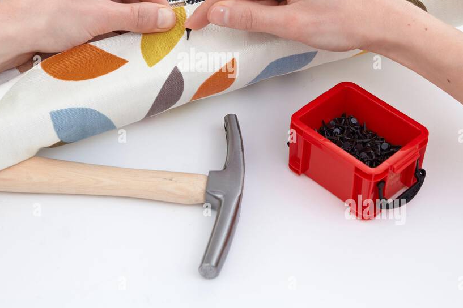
The true width of the red plastic box near (347, 164) is 7 cm.
The real-world distance between the tack hammer near (138, 187) and the red plastic box near (347, 164) is approximately 14 cm.
